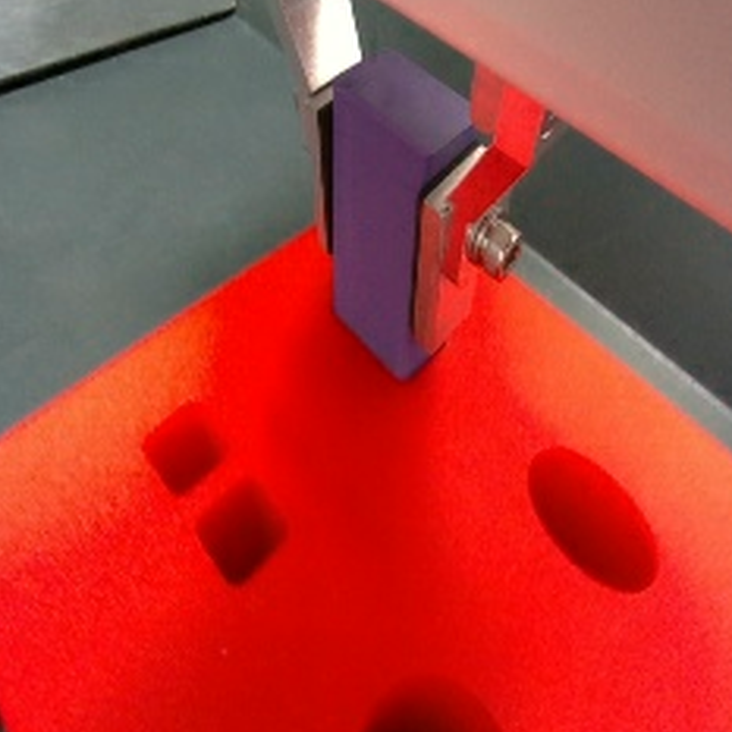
Q1. Estimate the distance between the camera and pixel (130, 604). I need it in inches. Just the number.
A1. 4.4

Q2. What's the length of the vector from pixel (130, 604) to pixel (111, 95)? I need it in inches. Just the number.
A2. 11.5

Q3. How far does the camera sit from pixel (168, 177)? I need it in inches. Just the number.
A3. 11.0

Q4. Tell me the distance between the camera and pixel (730, 529). I need it in inches. Just the number.
A4. 5.4

